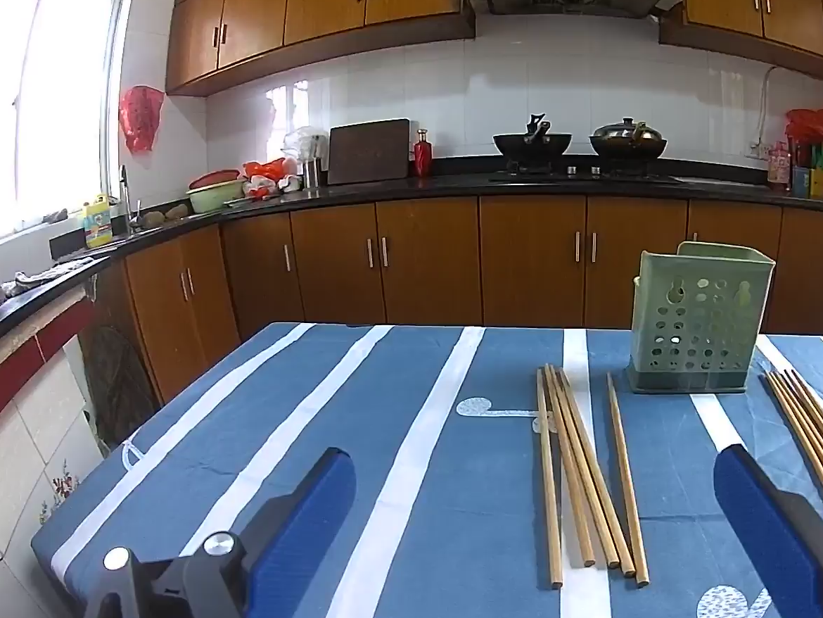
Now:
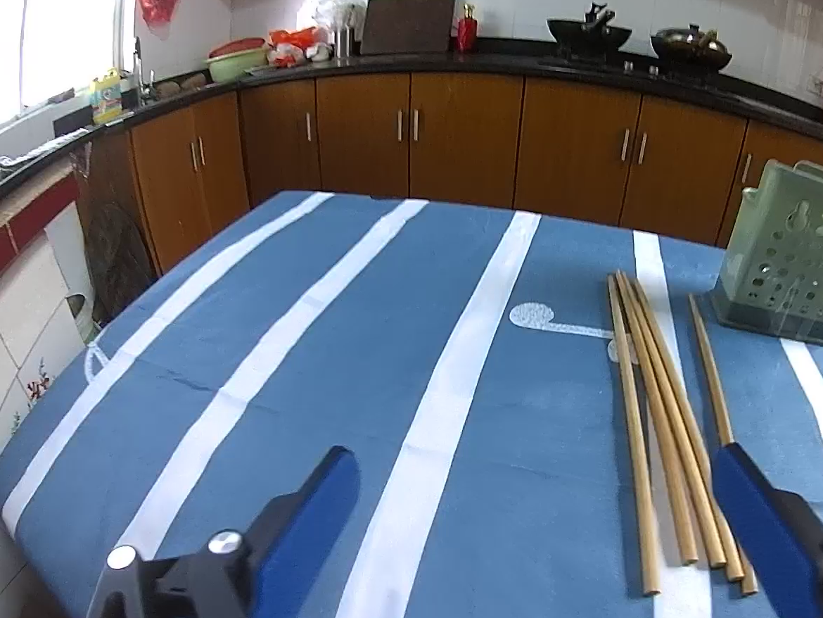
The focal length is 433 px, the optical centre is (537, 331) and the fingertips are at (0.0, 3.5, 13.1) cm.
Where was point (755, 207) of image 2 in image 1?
[641, 291]
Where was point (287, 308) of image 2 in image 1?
[287, 415]
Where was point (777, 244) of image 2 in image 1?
[664, 317]
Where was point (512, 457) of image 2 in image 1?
[456, 504]
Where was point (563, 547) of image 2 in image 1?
[493, 561]
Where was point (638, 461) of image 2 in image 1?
[549, 500]
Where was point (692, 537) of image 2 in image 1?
[591, 547]
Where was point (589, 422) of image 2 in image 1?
[515, 477]
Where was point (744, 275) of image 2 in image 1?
[643, 348]
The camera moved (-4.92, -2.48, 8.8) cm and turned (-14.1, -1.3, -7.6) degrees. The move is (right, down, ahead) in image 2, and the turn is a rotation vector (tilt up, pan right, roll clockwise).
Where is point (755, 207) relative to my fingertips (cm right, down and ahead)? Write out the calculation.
In image 1: (641, 291)
Lens distortion: too large to triangulate
Depth ≈ 29.0 cm
Right of the camera ≈ 16.6 cm
Down from the camera ≈ -9.4 cm
From the fingertips = (right, down, depth) - fingertips = (16.6, -9.4, 29.0) - (0.0, 3.5, 13.1) = (16.6, -12.9, 15.9) cm
If I closed now, would that point be between the fingertips? no
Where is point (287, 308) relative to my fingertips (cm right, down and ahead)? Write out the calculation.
In image 1: (287, 415)
Lens distortion: too large to triangulate
Depth ≈ 29.5 cm
Right of the camera ≈ -19.4 cm
Down from the camera ≈ -1.8 cm
From the fingertips = (right, down, depth) - fingertips = (-19.4, -1.8, 29.5) - (0.0, 3.5, 13.1) = (-19.4, -5.3, 16.4) cm
If I closed now, would that point be between the fingertips? no
